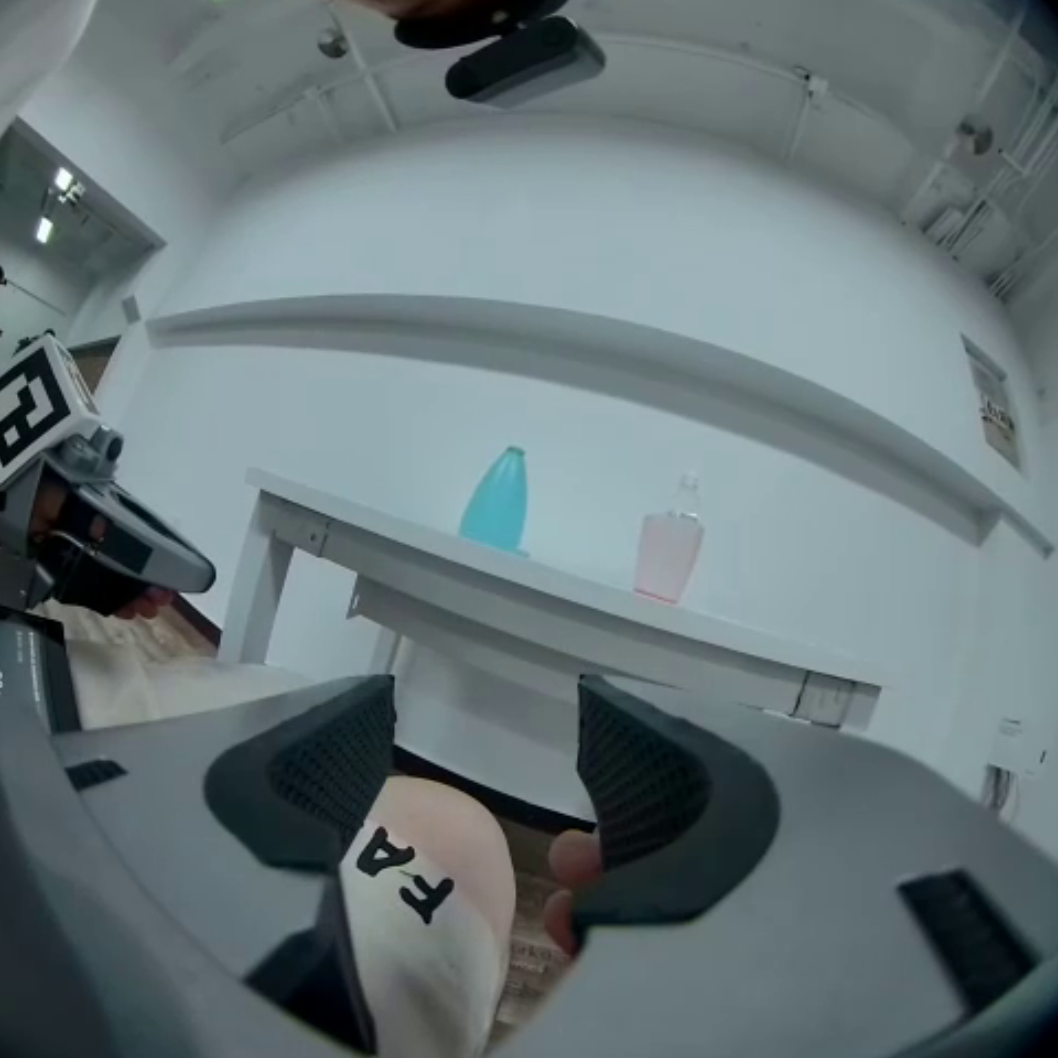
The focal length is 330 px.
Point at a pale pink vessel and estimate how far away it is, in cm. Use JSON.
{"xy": [673, 549], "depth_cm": 36.3}
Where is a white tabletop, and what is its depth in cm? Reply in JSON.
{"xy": [380, 527], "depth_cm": 32.2}
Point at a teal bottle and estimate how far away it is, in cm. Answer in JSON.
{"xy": [499, 499], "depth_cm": 41.7}
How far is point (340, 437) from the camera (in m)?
1.132
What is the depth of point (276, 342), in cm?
132.0
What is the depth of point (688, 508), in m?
0.505
